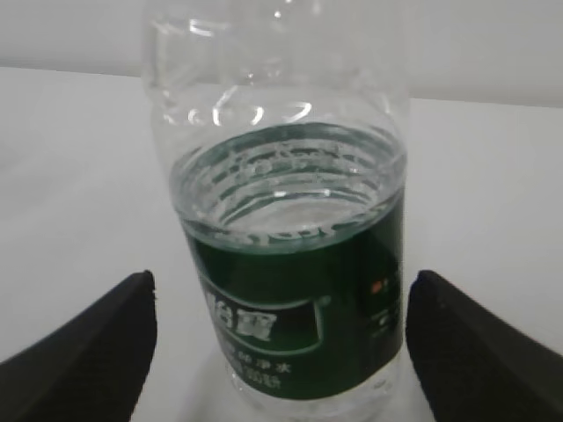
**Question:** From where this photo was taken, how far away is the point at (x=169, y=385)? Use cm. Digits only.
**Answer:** 15.2

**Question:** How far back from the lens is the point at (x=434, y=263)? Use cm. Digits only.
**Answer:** 19.3

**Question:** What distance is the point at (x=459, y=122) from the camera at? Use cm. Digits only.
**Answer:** 30.7

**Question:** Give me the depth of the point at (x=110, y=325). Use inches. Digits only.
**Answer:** 3.6

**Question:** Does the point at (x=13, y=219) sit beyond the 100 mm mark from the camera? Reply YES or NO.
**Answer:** YES

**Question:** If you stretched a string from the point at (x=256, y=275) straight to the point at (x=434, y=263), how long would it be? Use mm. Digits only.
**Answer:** 122

